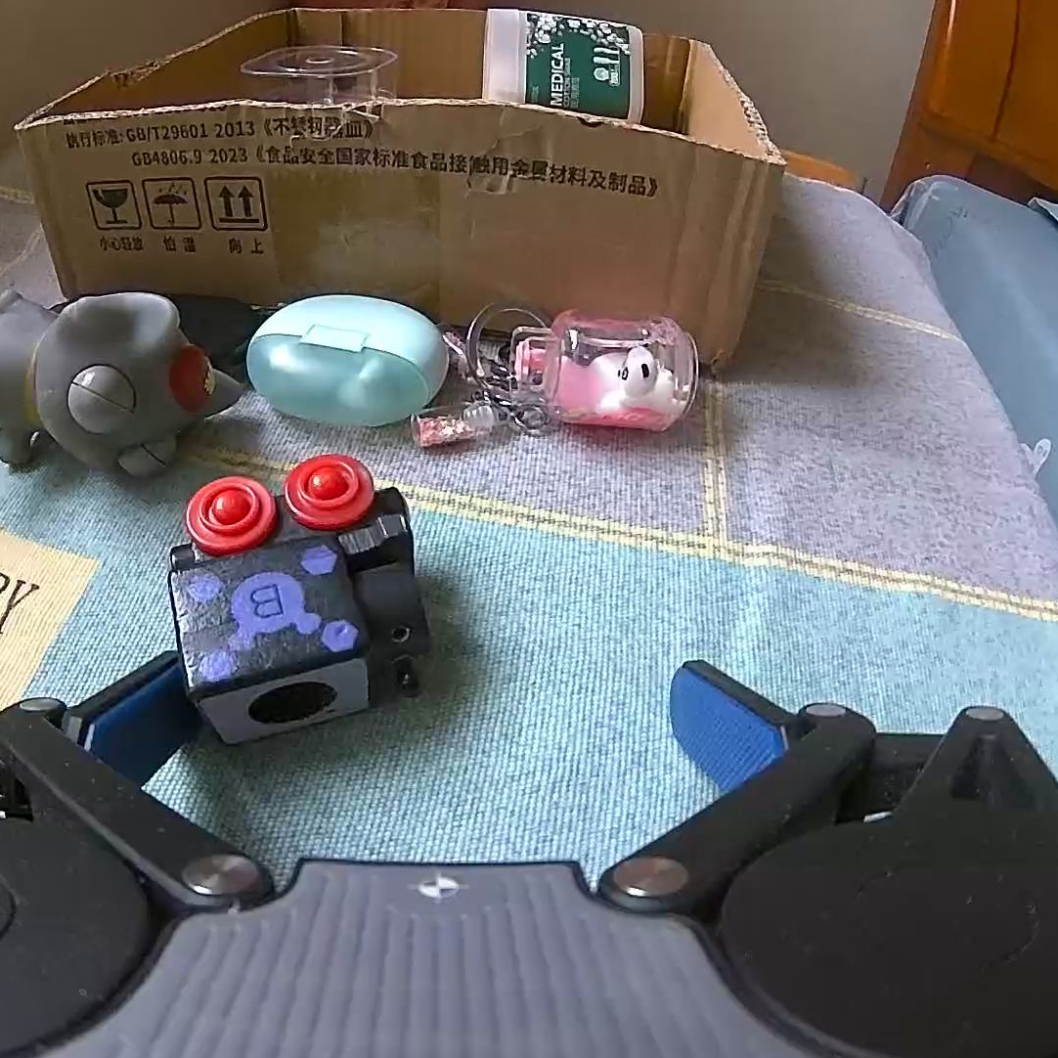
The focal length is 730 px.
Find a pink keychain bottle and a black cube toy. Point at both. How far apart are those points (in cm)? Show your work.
Pink keychain bottle: pixel (595, 370), depth ≈ 19.4 cm
Black cube toy: pixel (296, 603), depth ≈ 13.2 cm
Offset in the image plane ≈ 8.8 cm
Depth offset = 19.4 - 13.2 = 6.2 cm
Straight-line distance = sqrt(offset in the image plane^2 + depth offset^2) = sqrt(8.8^2 + 6.2^2) = 10.8 cm
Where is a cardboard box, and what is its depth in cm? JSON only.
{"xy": [432, 198], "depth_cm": 19.9}
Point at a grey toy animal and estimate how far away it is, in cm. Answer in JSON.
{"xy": [107, 374], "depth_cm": 16.1}
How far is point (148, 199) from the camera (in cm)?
21.4
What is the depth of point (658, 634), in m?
0.162
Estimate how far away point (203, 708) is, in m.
0.121
